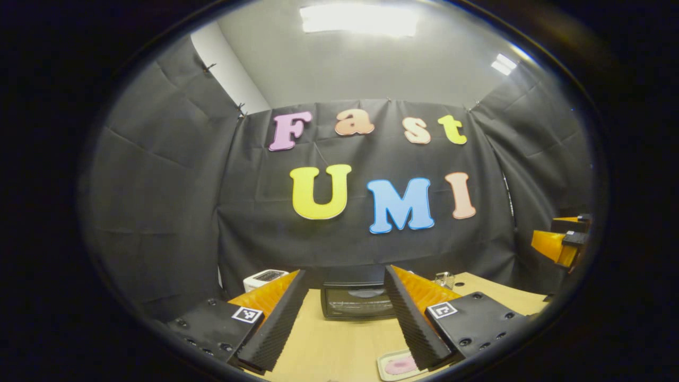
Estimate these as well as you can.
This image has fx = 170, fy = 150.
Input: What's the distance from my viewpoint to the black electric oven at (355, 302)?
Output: roughly 48.1 centimetres
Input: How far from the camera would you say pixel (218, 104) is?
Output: roughly 93.6 centimetres
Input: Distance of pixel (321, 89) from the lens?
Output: roughly 208.1 centimetres
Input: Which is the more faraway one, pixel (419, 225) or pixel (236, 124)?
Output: pixel (236, 124)
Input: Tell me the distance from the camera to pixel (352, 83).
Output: roughly 193.1 centimetres
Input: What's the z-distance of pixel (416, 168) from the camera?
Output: roughly 95.4 centimetres
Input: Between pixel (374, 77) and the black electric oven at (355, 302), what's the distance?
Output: roughly 264.0 centimetres
